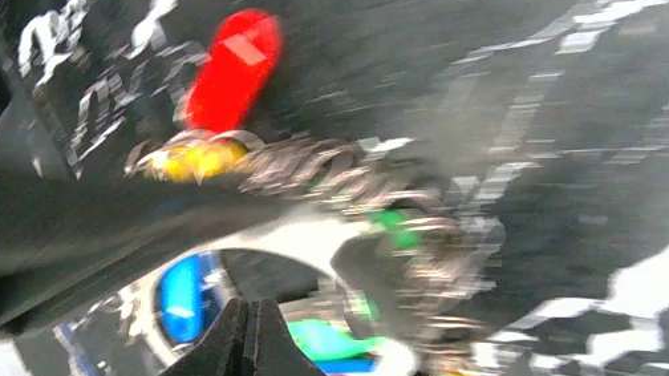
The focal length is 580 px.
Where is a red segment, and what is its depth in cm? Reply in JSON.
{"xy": [244, 49], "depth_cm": 18.9}
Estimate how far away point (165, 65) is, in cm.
21.9
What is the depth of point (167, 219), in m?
0.12
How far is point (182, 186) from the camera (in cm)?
12.7
